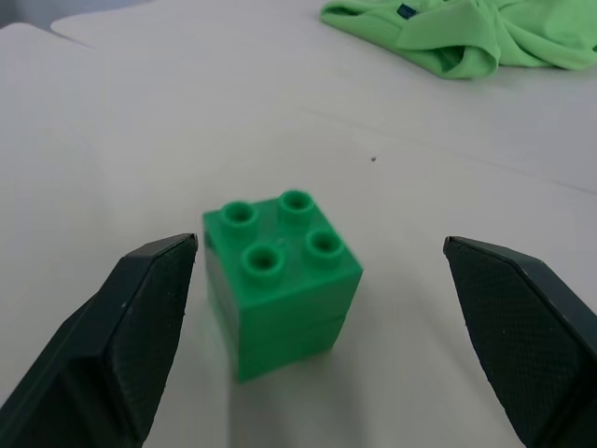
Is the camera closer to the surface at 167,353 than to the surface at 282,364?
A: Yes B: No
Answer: A
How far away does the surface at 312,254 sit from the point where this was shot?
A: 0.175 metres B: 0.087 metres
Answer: B
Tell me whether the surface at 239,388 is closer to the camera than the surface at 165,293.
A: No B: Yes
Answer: A
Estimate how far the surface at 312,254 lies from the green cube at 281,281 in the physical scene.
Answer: 0.010 metres
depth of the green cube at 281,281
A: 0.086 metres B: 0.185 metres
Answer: A
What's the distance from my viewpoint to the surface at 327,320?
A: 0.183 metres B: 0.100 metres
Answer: B
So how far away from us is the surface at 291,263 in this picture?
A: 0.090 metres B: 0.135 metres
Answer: A
